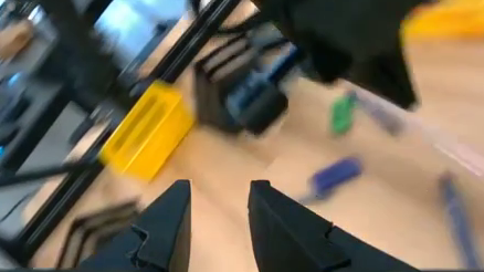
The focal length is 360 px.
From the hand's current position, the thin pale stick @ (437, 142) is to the right.
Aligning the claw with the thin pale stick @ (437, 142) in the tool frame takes 22 centimeters to the right and 7 centimeters down.
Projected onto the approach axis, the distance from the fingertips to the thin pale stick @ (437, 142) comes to 21 centimeters.
